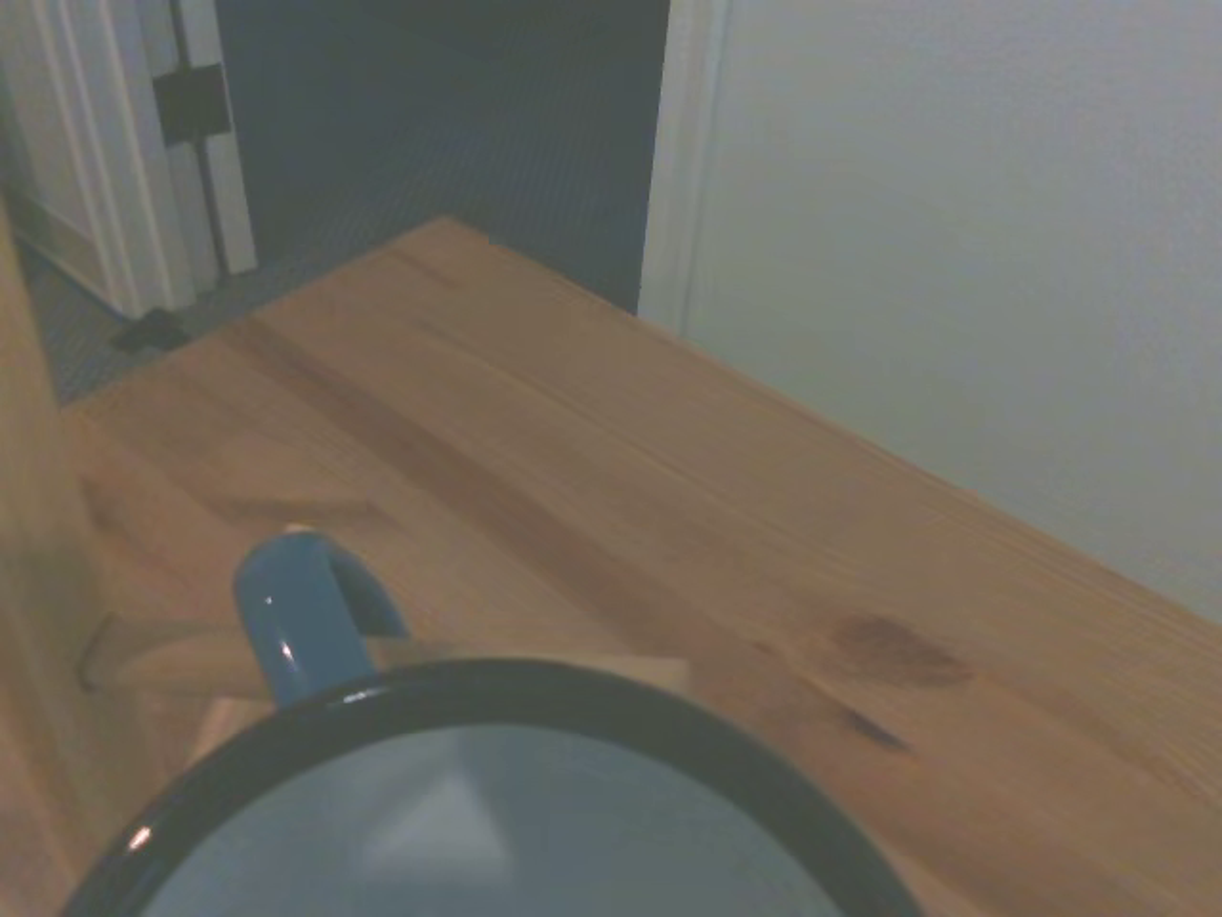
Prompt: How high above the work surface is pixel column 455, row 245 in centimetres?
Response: Its height is 0.0 cm.

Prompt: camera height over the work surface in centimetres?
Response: The camera is at 34.8 cm.

